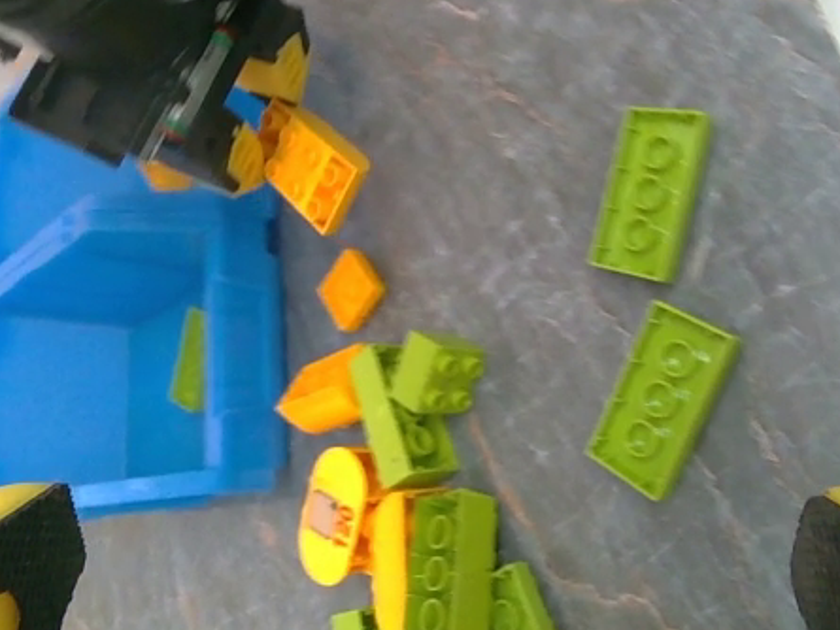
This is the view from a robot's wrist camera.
Along the gripper's pointing direction, how far is the fingertip plane from the orange brick near [352, 289]? (in cm) Just the number.
27.4

How far in front of the tool tip does the green brick near [678, 364] sit along the gripper's pointing direction, ignoring sideways offset? (in cm) Just the number.
15.2

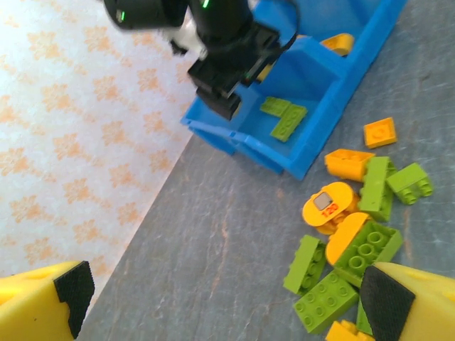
Along the gripper's pointing direction, how far is the fingertip plane from the small orange brick near [379, 133]? (in cm) Just the number.
25.9

How far in front of the tool tip does the green brick near [307, 266] sit along the gripper's pointing direction, ignoring sideways offset? (in cm) Just the number.
15.8

